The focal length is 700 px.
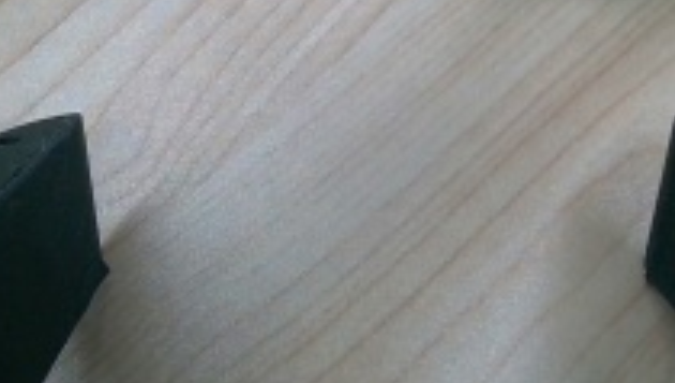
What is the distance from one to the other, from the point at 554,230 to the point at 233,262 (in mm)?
47

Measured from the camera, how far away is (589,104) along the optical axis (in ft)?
0.37

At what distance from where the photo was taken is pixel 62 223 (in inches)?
2.95

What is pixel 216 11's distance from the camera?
0.12 metres

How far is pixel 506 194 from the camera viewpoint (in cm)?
10.5

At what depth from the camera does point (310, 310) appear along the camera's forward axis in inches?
3.85

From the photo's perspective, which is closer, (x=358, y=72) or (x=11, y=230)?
(x=11, y=230)

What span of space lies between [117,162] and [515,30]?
0.225ft

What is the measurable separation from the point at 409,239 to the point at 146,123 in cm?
4.5

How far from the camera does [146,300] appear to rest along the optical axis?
98 millimetres

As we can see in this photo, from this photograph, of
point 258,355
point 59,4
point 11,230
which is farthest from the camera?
point 59,4

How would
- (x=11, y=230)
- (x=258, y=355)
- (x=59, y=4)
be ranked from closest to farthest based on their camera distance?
1. (x=11, y=230)
2. (x=258, y=355)
3. (x=59, y=4)

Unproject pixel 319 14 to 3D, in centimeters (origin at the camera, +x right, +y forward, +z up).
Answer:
(-0.3, 11.7, 3.0)

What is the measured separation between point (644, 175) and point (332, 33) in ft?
0.18

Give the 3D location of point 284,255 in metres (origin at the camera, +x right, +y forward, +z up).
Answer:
(-0.008, 0.101, -0.009)

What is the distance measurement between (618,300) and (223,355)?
0.184ft

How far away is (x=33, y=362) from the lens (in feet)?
0.22

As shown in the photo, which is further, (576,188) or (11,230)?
(576,188)

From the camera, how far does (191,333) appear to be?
0.315 feet

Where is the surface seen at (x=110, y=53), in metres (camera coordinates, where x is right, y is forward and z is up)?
(-0.037, 0.113, 0.023)

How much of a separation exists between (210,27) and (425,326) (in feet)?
0.20

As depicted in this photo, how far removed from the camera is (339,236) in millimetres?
102
